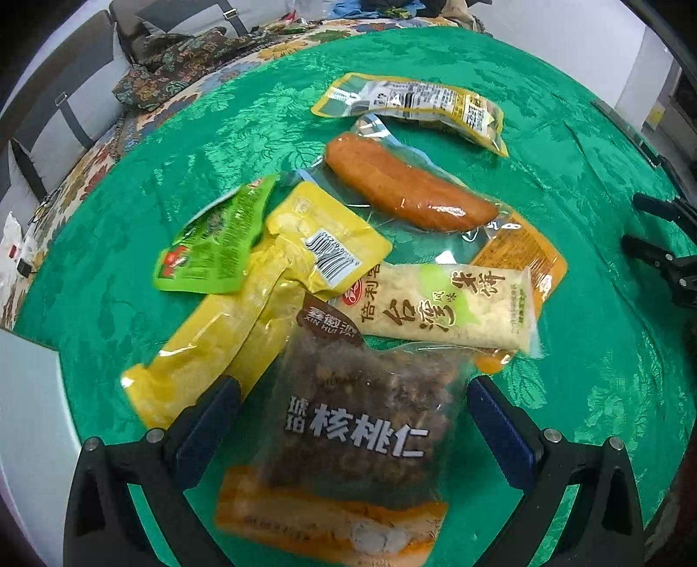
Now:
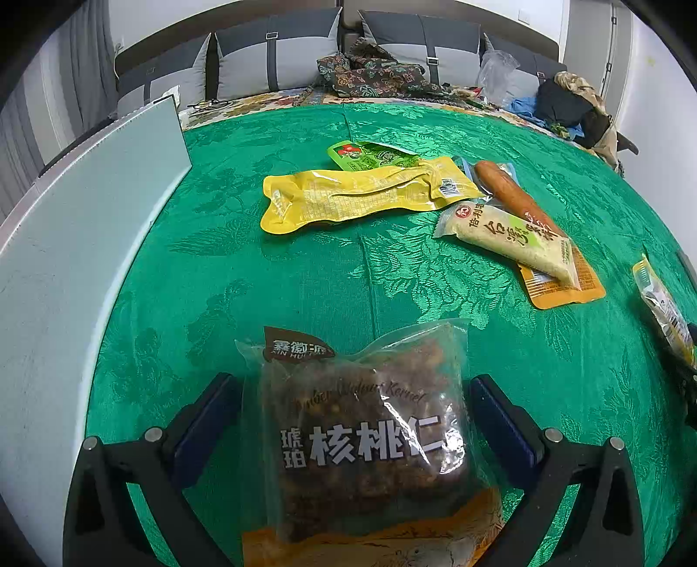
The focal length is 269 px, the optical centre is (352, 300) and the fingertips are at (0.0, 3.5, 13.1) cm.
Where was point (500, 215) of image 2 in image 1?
[406, 274]
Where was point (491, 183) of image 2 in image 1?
[359, 187]
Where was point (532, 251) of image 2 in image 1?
[461, 332]
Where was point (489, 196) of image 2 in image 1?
[368, 211]
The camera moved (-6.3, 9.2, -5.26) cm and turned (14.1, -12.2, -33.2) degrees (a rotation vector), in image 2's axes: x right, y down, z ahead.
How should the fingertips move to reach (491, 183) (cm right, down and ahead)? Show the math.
In image 1: (359, 187)
Lens distortion: too large to triangulate
Depth: about 19.2 cm
Right of the camera: about 11.8 cm
Down from the camera: about -10.0 cm
Offset = (right, down, depth) - fingertips = (11.8, -10.0, 19.2) - (0.0, 3.5, 13.1) = (11.8, -13.5, 6.1) cm
Is that point where the fingertips would close? no
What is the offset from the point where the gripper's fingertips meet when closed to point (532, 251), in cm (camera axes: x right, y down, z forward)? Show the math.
In image 1: (461, 332)
Lens distortion: large, but it mostly cancels out here
With the camera's turn undone = (461, 332) rotated by (-14.1, 12.2, 33.2) degrees = (481, 494)
Disparity in y = 494 - 251 = 243 px
Pixels from centre = 494 - 300 = 194 px
Depth = (focal length * move down - pixels from centre * move ahead) / disparity = (269 * 9.2 - 194 * (-5.26)) / 243 = (2474.8 - (-1020.44)) / 243 = 3495.24 / 243 = 14.4 cm
Right of the camera: about 11.6 cm
Down from the camera: about -3.2 cm
Offset = (right, down, depth) - fingertips = (11.6, -3.2, 14.4) - (0.0, 3.5, 13.1) = (11.6, -6.7, 1.3) cm
Is that point where the fingertips would close? no
